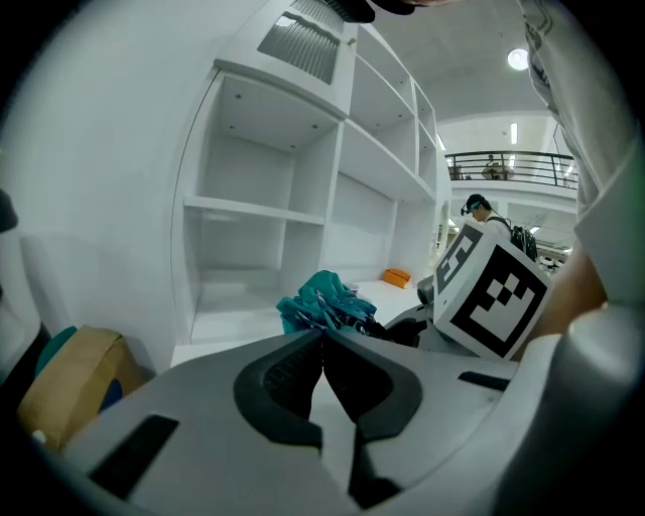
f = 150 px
1. So how far away from us is the spot at (293,183) in this picture?
approximately 47.9 centimeters
2. Tell me how far it is between the spot at (293,183) and the spot at (298,131).
approximately 17.0 centimeters
3. From the viewpoint of this shot, is the spot at (297,354) under 5 centimeters away?
no
